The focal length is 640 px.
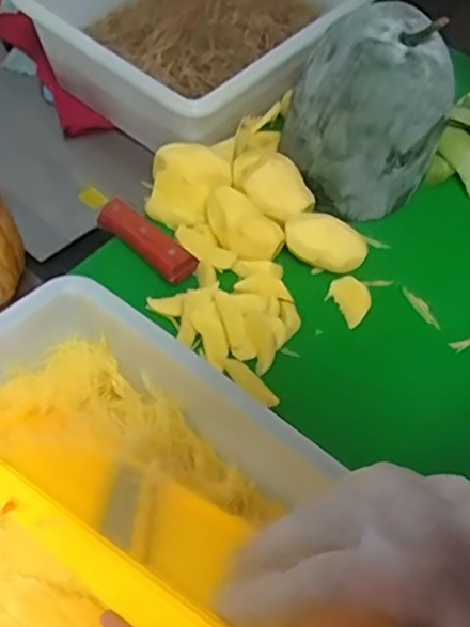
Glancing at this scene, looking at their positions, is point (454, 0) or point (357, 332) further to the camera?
point (454, 0)

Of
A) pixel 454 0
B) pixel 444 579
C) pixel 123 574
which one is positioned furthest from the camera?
pixel 454 0

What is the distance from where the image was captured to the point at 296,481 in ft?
1.435

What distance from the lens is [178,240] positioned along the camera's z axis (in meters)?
0.646

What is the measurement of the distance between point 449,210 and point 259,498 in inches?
16.28

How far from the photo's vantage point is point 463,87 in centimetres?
85.5

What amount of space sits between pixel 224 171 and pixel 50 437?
34.9 centimetres

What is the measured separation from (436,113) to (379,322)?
0.204 m

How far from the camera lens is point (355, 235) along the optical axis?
62.9 centimetres

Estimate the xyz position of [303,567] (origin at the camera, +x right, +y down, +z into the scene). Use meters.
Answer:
(0.029, 0.106, 0.255)

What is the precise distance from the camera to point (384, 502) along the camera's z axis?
0.277 meters

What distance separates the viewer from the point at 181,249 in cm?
61.7

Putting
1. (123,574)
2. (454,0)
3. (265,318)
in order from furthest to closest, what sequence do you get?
(454,0)
(265,318)
(123,574)

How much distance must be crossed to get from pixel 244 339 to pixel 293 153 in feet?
0.710

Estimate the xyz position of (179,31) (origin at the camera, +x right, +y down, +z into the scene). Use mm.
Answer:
(-63, -332, 813)

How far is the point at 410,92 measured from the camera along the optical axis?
595 mm

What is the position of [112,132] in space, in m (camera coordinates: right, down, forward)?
(-0.140, -0.206, 0.783)

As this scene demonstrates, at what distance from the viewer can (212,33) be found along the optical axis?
2.677 ft

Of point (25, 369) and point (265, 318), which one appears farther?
point (265, 318)

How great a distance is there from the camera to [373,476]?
0.973 feet

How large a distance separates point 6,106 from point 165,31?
8.35 inches

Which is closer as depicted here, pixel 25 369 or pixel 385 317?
pixel 25 369

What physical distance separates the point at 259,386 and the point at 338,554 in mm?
297
